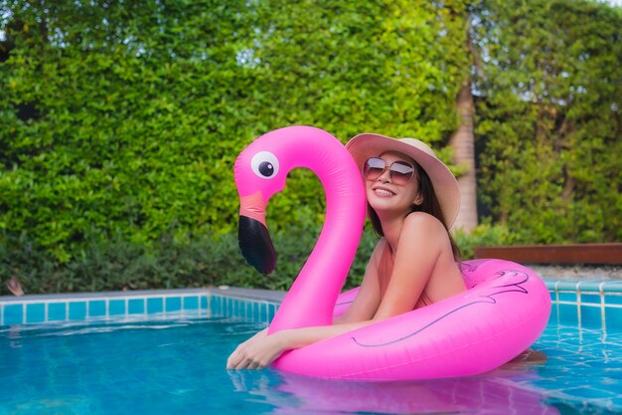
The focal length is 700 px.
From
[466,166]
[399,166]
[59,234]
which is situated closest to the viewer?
[399,166]

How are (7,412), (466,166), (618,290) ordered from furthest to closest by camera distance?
(466,166) → (618,290) → (7,412)

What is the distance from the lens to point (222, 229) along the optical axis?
6969mm

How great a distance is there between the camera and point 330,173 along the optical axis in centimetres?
315

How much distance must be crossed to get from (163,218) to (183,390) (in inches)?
167

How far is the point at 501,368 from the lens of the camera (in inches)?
118

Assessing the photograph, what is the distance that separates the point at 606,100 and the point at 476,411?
7.02 metres

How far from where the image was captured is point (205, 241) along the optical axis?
21.6 feet

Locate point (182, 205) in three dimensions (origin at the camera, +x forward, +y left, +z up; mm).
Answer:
(6848, 1254, 19)

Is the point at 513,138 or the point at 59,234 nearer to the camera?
the point at 59,234

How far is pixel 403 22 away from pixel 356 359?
5510 millimetres

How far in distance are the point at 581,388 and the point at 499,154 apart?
579 centimetres

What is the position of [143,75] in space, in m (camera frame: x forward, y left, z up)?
(6.75, 1.61, 1.27)

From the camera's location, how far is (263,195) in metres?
2.94

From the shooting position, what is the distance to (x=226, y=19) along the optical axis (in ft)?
23.3

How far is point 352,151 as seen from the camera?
3260 millimetres

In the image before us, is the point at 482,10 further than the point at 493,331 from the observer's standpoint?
Yes

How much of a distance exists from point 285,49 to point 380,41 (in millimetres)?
1063

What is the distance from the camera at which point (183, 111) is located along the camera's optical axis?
22.8 ft

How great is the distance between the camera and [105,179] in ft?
21.7

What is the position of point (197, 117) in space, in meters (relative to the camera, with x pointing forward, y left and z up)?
(6.92, 1.12, 0.88)

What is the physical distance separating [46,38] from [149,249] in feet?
7.29

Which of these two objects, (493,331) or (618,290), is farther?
(618,290)
